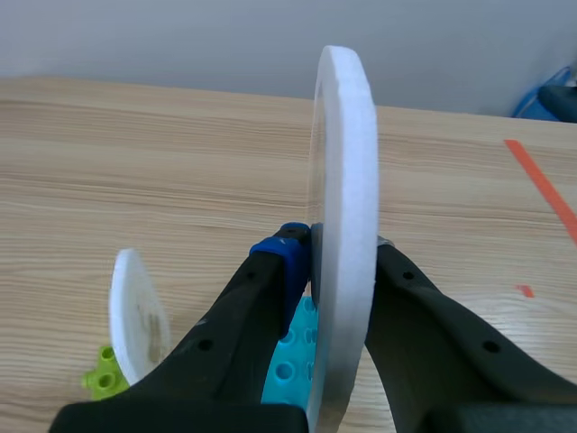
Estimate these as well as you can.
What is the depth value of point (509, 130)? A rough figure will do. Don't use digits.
Forty-seven centimetres.
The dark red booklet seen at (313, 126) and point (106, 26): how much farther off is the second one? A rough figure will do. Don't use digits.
Can't see any dark red booklet.
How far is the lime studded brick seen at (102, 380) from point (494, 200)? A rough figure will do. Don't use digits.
Thirty-seven centimetres.
